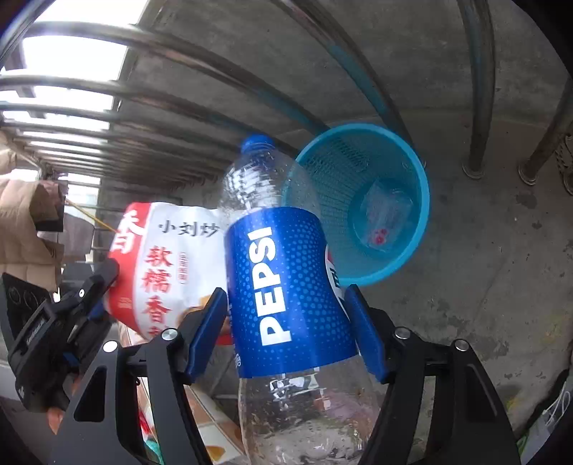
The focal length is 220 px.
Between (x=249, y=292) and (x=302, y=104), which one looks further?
(x=302, y=104)

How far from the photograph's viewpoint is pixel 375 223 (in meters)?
0.472

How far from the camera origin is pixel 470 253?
33.6 centimetres

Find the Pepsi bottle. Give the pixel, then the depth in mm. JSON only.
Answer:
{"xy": [283, 286], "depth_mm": 95}

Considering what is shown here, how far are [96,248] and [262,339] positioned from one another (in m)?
1.757

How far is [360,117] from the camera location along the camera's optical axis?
51.4cm

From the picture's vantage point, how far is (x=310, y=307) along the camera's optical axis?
0.091 meters

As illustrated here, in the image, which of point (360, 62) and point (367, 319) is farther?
point (360, 62)

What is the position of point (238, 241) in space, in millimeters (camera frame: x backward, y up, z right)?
(-114, -3, -24)

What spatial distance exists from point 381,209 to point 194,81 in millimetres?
550

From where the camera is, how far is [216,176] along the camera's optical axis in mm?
1019

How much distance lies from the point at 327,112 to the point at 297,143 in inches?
6.47

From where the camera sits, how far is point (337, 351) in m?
0.083

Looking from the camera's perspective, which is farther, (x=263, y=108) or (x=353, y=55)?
(x=263, y=108)

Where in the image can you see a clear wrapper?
[383, 218]

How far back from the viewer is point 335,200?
1.570 feet

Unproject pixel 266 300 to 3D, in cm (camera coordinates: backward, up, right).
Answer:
(-9.4, -2.8, -0.8)

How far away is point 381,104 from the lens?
241mm

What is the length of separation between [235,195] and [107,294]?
0.136 m
